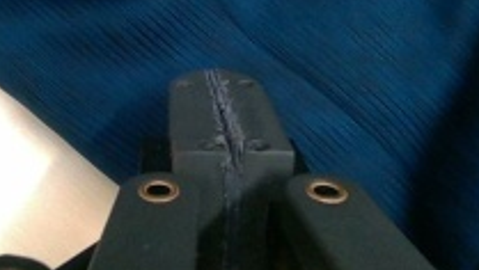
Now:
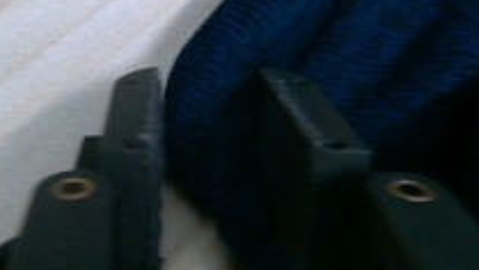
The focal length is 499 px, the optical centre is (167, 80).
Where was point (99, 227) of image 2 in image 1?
on the gripper
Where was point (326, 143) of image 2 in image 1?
on the gripper
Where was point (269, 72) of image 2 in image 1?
on the gripper
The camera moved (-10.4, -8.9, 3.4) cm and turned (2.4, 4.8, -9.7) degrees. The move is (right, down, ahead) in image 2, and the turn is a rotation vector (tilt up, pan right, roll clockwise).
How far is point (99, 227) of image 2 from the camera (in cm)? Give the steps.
In image 1: it moves with the camera, so can't triangulate
Depth: about 6.3 cm
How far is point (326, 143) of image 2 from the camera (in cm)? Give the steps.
In image 1: it moves with the camera, so can't triangulate
Depth: about 7.2 cm
